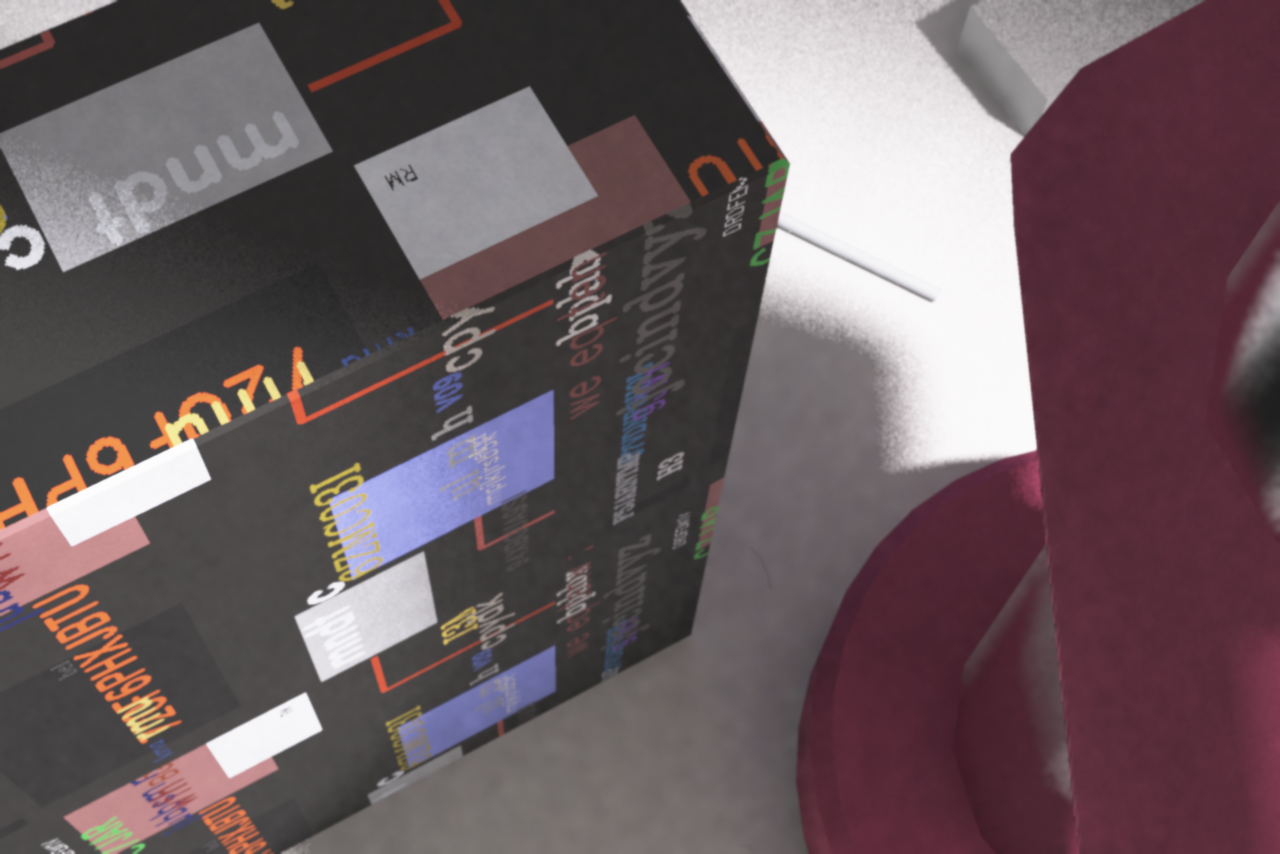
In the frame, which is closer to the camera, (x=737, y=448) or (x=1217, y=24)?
(x=1217, y=24)

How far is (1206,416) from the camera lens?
0.247 meters

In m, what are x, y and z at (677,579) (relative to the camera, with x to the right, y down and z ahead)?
(0.008, 0.031, 0.401)

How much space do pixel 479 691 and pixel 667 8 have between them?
0.176m

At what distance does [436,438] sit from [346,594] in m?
0.046

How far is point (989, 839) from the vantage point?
395 millimetres

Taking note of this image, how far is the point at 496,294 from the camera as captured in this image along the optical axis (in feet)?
0.806

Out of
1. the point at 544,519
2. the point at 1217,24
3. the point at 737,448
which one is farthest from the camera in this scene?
the point at 737,448

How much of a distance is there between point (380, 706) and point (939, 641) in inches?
4.77

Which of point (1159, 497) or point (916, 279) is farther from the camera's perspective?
point (916, 279)

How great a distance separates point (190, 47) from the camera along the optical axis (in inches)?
10.17

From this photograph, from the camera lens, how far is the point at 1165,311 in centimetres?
25.6

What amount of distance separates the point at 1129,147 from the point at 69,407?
144 millimetres

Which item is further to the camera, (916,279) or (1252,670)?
(916,279)

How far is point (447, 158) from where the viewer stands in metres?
0.253

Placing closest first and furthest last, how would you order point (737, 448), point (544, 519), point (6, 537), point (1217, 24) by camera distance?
point (6, 537), point (1217, 24), point (544, 519), point (737, 448)

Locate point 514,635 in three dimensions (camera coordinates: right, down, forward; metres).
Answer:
(-0.024, 0.040, 0.375)

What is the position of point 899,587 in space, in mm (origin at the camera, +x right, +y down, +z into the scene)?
(56, 34, 418)

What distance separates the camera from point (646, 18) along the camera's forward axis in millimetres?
263

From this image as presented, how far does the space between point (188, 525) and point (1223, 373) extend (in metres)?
0.133

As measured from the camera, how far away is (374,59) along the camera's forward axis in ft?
0.849

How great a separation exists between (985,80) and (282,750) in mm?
262

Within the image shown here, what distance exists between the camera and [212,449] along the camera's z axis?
0.240m
